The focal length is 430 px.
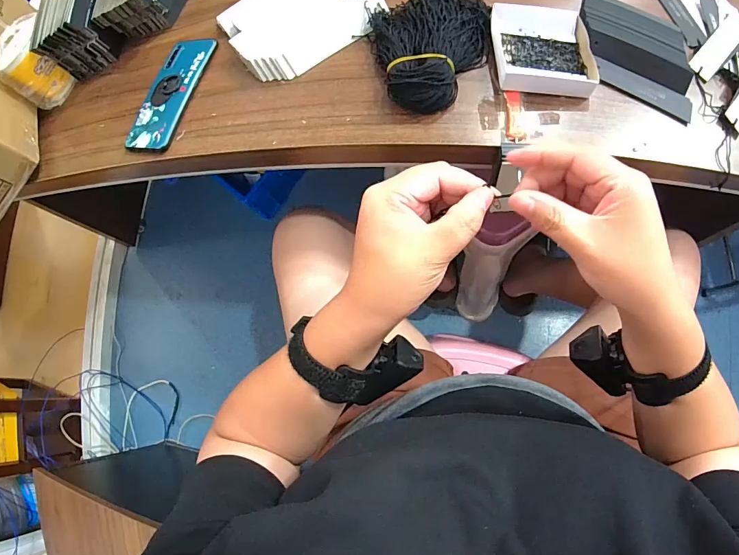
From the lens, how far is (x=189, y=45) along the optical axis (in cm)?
45.1

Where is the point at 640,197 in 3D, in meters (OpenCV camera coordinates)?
(0.149, -0.045, 0.197)

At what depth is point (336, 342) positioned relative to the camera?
0.915 feet

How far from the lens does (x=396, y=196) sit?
0.243 m

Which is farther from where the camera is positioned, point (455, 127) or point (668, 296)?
point (455, 127)

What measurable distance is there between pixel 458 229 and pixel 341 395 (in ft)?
0.493

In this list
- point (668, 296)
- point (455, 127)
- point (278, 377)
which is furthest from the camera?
point (455, 127)

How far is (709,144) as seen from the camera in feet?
1.089

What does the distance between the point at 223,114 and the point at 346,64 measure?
144 mm

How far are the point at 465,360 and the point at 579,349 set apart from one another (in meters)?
0.347

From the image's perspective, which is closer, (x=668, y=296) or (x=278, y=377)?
(x=668, y=296)

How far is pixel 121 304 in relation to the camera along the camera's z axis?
50.11 inches

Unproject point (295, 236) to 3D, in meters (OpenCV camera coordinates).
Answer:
(-0.100, -0.055, 0.559)

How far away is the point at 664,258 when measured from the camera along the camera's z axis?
0.651 feet

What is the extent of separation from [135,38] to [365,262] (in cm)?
55.9

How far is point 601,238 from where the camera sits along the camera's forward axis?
0.683 feet

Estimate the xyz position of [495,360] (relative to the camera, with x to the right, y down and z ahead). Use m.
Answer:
(0.194, 0.130, 0.633)

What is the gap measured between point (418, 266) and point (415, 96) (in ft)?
0.653

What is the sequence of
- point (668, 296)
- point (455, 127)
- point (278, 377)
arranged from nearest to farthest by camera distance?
point (668, 296), point (278, 377), point (455, 127)

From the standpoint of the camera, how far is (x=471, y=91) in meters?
0.380

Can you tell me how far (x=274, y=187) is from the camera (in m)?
1.118

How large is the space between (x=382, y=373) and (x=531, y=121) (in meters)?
0.268
